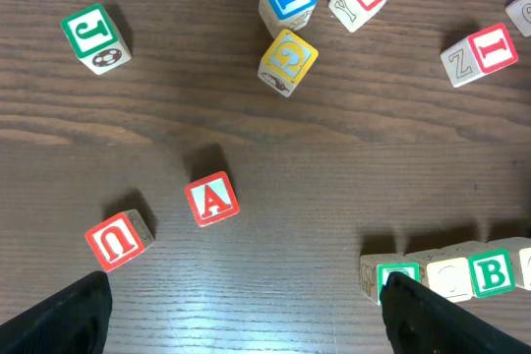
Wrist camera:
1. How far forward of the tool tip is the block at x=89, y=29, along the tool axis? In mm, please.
166 mm
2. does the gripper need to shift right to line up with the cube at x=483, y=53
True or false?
True
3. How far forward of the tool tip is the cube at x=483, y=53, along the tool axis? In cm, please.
17 cm
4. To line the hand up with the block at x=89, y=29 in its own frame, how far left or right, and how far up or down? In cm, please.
Left: 10 cm and up: 7 cm
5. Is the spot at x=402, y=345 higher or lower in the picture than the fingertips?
Lower
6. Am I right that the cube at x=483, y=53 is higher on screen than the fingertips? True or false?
True
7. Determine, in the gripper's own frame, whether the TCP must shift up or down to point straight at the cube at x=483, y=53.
Up
